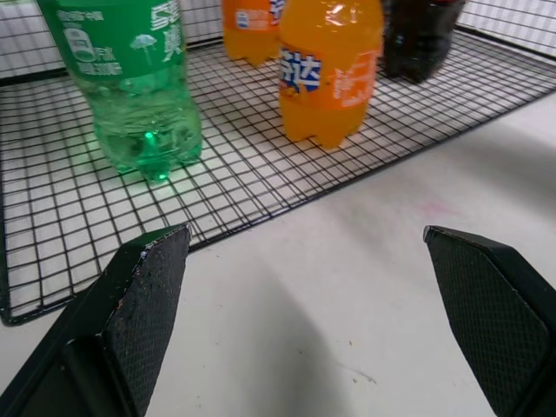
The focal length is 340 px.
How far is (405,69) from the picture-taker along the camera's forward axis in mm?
317

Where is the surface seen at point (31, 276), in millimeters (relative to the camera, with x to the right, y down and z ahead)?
(-117, 32, 161)

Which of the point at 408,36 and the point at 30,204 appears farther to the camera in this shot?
the point at 408,36

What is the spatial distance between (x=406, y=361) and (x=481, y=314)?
6.9 centimetres

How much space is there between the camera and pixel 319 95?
0.700ft

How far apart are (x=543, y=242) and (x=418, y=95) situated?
173 millimetres

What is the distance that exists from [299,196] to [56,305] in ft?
0.441

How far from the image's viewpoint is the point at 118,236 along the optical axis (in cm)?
18.2

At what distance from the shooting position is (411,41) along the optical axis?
0.297m

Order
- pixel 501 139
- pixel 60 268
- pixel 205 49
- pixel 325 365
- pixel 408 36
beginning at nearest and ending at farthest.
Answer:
1. pixel 325 365
2. pixel 60 268
3. pixel 501 139
4. pixel 408 36
5. pixel 205 49

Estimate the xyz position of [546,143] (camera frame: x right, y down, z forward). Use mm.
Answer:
(197, -48, 249)

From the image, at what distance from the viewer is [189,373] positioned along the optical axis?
0.419 ft

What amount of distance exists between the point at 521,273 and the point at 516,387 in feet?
0.071

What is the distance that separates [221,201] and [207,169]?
34 millimetres

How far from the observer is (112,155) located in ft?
0.690

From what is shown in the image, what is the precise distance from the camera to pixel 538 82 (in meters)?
0.316

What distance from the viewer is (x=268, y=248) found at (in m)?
0.175

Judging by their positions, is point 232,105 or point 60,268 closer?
point 60,268

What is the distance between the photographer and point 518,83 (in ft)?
1.037

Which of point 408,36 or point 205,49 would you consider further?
point 205,49

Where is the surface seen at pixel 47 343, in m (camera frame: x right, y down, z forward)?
(-0.038, 0.022, 0.055)

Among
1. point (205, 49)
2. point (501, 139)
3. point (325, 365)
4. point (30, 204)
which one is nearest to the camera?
point (325, 365)

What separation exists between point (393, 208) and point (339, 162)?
54 millimetres
